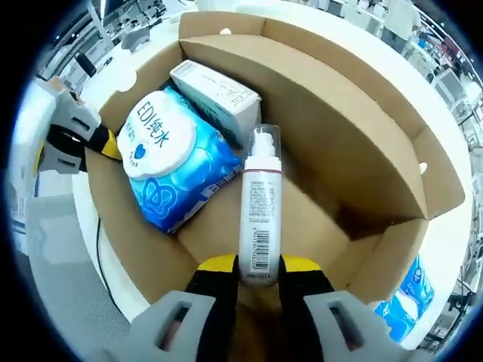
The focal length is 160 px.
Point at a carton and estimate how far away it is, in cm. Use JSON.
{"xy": [215, 94], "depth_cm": 10.9}
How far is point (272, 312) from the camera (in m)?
0.12
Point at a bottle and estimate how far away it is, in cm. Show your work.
Pixel: (259, 196)
Opposite edges: (241, 204), (281, 205)
Apparent span = sqrt((281 - 241)**2 + (205 - 204)**2) = 40 px
Real span ~ 2.7 cm
Distance = focal length * real span / apparent span = 160 * 2.7 / 40 = 10.8 cm
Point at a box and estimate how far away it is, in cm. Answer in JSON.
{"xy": [362, 136], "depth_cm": 7.0}
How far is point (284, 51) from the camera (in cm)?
13.0
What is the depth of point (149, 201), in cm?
10.5
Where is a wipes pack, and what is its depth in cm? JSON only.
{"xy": [173, 166], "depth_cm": 10.3}
